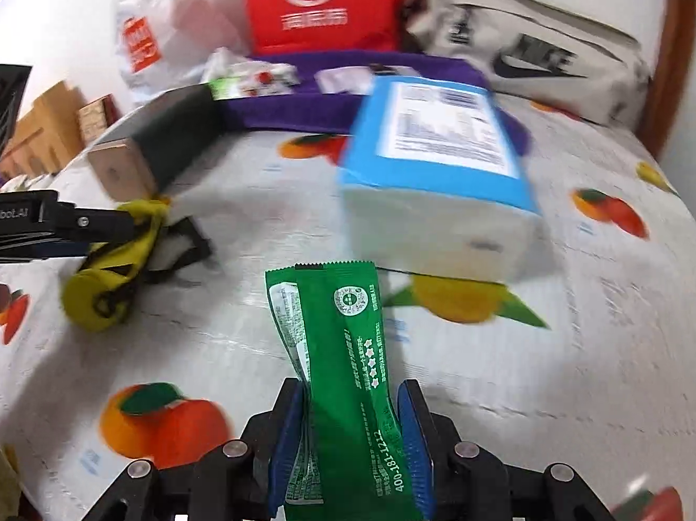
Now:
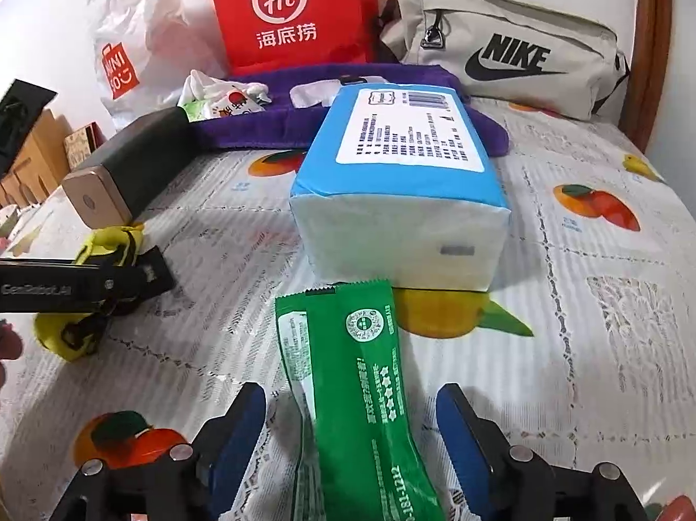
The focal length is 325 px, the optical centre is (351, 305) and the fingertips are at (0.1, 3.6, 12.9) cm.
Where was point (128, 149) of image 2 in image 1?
[158, 123]
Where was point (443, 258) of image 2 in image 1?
[472, 252]
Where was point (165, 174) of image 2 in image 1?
[191, 151]
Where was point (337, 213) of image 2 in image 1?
[380, 204]
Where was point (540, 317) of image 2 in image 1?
[554, 312]
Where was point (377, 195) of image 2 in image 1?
[419, 191]
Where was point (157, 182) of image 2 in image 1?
[183, 157]
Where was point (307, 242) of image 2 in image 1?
[347, 227]
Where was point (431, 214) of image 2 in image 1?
[467, 213]
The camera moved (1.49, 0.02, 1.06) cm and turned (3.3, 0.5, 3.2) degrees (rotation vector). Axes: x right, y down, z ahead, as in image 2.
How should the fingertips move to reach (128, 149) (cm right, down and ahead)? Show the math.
Same point in image 1: (158, 123)
Lens distortion: too large to triangulate
Depth ≈ 20.0 cm
Right of the camera ≈ -18.7 cm
Down from the camera ≈ -13.1 cm
From the fingertips = (right, down, depth) - fingertips = (-18.7, -13.1, 20.0) - (0.1, 3.6, 12.9) = (-18.8, -16.7, 7.1) cm
Would the fingertips close on that exact spot? no
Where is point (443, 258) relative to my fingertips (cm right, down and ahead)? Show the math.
Same point in image 1: (472, 252)
Lens distortion: too large to triangulate
Depth ≈ 13.8 cm
Right of the camera = (x - centre x) · depth / focal length = (443 - 351) · 13.8 / 325 = 3.9 cm
Down from the camera = (y - centre y) · depth / focal length = (258 - 305) · 13.8 / 325 = -2.0 cm
From the fingertips = (right, down, depth) - fingertips = (3.9, -2.0, 13.8) - (0.1, 3.6, 12.9) = (3.8, -5.6, 0.9) cm
Would the fingertips close on that exact spot? no
